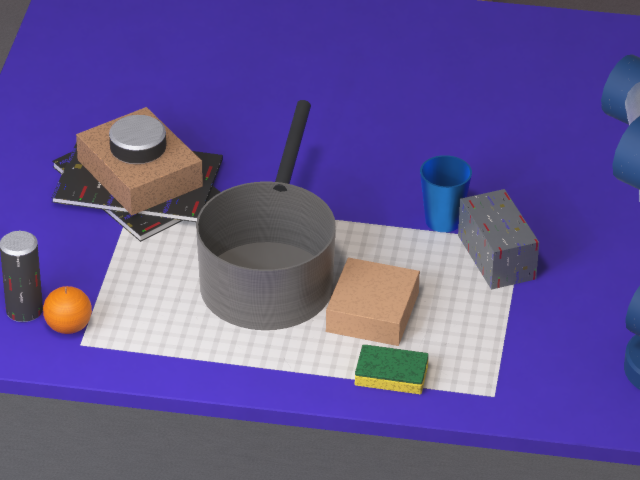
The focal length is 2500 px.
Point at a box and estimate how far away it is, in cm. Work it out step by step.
Pixel: (372, 301)
Endpoints: (333, 293), (412, 309)
Apparent size = sqrt((412 - 333)**2 + (309 - 293)**2) = 81 px
True size ~ 11.5 cm
Depth = focal length * true size / apparent size = 2500 * 11.5 / 81 = 354.9 cm
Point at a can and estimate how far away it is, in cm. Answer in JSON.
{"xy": [21, 276], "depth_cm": 353.1}
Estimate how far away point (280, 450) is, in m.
4.618
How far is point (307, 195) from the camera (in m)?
3.645
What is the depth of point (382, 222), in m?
3.771
